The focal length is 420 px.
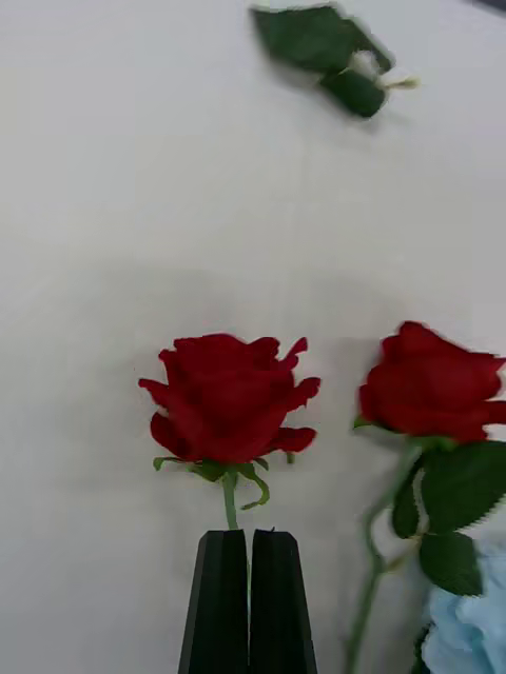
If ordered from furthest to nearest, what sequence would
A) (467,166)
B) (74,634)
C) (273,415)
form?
1. (467,166)
2. (74,634)
3. (273,415)

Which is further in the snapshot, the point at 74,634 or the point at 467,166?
the point at 467,166

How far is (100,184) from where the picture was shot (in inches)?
9.32

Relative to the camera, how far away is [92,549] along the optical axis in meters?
0.23

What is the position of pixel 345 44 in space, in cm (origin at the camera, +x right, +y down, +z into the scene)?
(5.9, -18.2, 25.4)

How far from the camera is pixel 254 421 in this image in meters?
0.20

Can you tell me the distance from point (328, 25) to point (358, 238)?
0.431 feet

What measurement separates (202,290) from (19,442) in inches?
5.15

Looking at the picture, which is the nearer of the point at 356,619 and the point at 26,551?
the point at 26,551

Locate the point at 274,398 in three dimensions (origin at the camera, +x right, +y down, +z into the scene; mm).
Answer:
(12, 30, 203)

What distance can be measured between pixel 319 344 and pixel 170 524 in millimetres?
141

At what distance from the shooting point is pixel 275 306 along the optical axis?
10.26 inches

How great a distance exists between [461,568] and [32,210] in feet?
1.00

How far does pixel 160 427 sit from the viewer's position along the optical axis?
0.22 metres

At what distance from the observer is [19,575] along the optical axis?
0.707ft

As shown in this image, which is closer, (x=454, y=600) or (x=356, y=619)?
(x=454, y=600)

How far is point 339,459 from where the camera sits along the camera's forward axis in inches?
10.49

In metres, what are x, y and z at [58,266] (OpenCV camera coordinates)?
(-0.107, -0.039, 0.229)

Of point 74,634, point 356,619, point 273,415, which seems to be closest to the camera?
point 273,415

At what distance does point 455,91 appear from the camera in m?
0.31

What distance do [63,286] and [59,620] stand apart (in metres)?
0.18

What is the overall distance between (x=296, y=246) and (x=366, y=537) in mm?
195

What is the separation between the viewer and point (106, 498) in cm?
22.9
